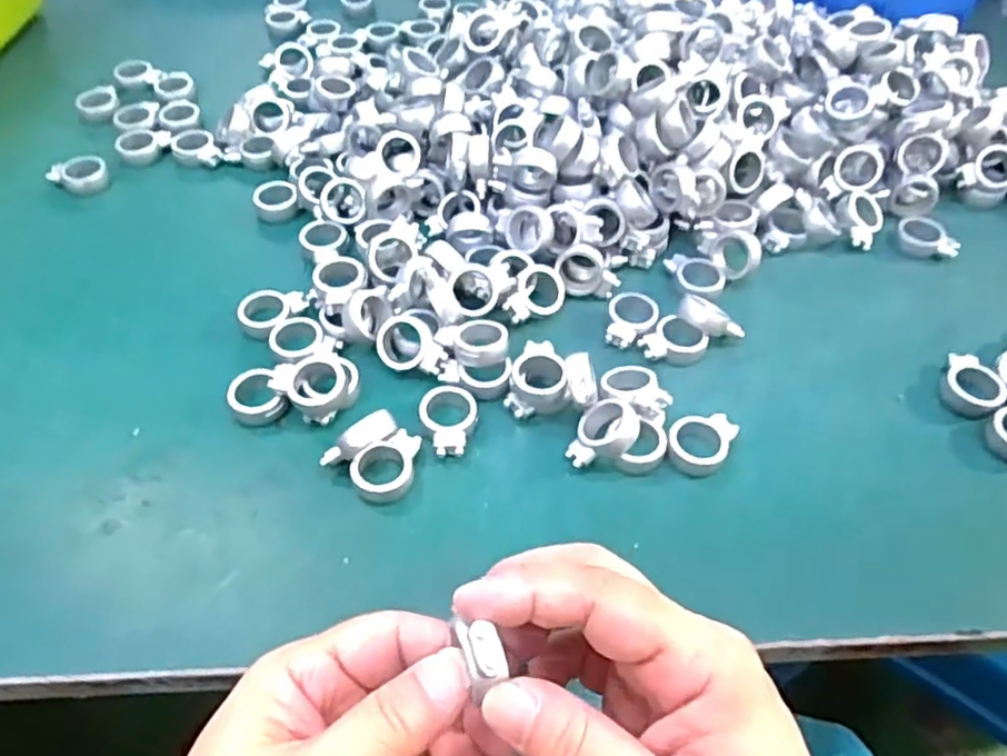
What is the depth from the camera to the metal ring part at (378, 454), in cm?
31.0
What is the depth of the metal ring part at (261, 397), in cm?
33.2
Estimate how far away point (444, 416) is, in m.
0.322
